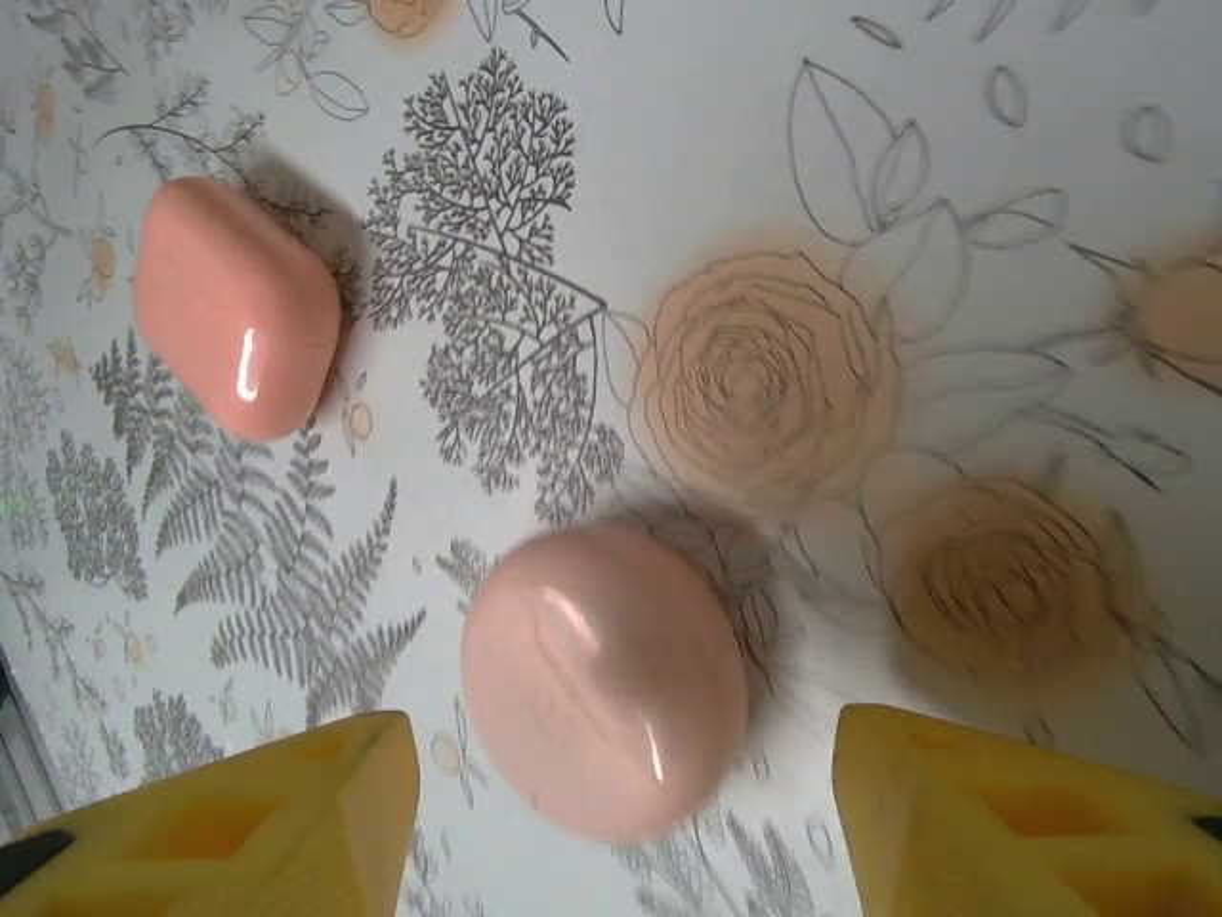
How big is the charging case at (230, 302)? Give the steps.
Physical size ~ 5.6 cm
Opposite edges: (145, 217), (322, 394)
Size in the image = sqrt((322 - 145)**2 + (394 - 217)**2) = 250 px
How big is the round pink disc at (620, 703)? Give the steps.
Physical size ~ 4.6 cm
Opposite edges: (518, 549), (693, 811)
Size in the image = sqrt((693 - 518)**2 + (811 - 549)**2) = 315 px
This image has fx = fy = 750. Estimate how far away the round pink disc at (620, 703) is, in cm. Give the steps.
Depth = focal length * physical size / size in the image = 750 * 4.6 / 315 = 11.0 cm
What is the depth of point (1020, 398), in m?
0.091
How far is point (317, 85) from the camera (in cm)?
15.8
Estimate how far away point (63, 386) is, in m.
0.247
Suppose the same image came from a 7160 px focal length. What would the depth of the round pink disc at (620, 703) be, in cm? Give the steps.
Depth = focal length * physical size / size in the image = 7160 * 4.6 / 315 = 104.6 cm
